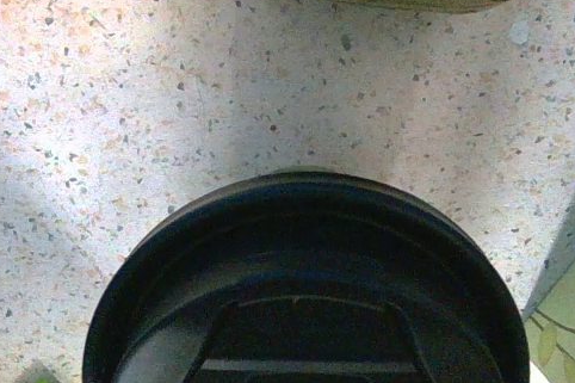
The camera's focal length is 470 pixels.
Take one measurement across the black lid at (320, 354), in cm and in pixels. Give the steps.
Physical size ≈ 8.9 cm
Edges: (85, 354), (526, 354)
Size in pixels = 526 - 85 = 441 px
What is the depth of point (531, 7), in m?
0.167
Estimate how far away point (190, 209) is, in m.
0.089
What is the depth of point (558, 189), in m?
0.188
